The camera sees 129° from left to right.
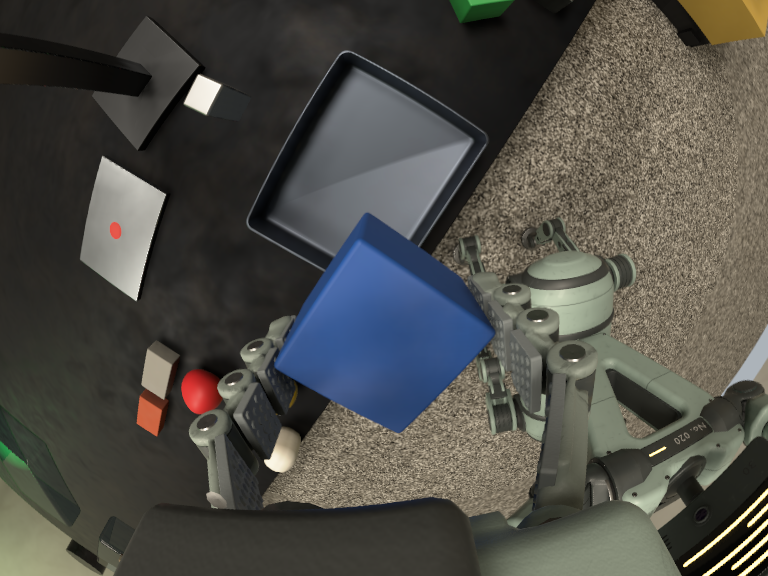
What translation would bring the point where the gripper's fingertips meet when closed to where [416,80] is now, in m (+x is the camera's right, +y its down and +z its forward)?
(0.037, -0.256, 0.190)

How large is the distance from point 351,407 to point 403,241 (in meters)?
0.074

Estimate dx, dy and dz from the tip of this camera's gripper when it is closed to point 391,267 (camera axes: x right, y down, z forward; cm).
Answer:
(0.2, -2.5, -4.1)

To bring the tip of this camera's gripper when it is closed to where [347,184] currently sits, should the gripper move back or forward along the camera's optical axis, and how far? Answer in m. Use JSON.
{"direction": "forward", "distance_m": 0.232}

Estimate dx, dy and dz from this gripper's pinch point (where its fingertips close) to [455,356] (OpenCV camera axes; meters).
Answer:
(0.025, 0.006, -0.029)

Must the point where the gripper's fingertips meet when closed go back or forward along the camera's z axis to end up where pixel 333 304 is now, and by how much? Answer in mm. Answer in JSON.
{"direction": "back", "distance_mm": 37}

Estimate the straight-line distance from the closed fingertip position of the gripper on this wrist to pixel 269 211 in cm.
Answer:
30.1

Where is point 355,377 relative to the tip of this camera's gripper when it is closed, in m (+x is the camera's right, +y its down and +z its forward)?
(-0.011, 0.015, -0.026)

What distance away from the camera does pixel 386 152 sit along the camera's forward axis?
1.206 feet

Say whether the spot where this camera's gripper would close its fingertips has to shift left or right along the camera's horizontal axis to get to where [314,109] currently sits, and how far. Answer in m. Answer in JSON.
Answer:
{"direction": "left", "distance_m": 0.077}

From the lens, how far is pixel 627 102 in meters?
1.018

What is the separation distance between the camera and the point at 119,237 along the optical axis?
1.264 ft

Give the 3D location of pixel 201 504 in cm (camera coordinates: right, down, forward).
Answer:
(-45.0, 53.4, 63.6)

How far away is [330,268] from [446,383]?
65mm

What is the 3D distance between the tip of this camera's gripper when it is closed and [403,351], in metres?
0.031

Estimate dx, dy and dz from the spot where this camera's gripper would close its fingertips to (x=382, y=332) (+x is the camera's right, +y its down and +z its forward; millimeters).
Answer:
(-1, -3, -33)

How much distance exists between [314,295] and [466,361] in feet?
0.206

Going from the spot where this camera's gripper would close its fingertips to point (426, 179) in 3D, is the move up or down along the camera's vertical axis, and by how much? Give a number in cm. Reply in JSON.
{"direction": "up", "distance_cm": 14.4}

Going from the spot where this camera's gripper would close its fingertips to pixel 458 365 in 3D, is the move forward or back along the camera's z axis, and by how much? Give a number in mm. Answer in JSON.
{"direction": "back", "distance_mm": 28}

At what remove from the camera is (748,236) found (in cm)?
120.8
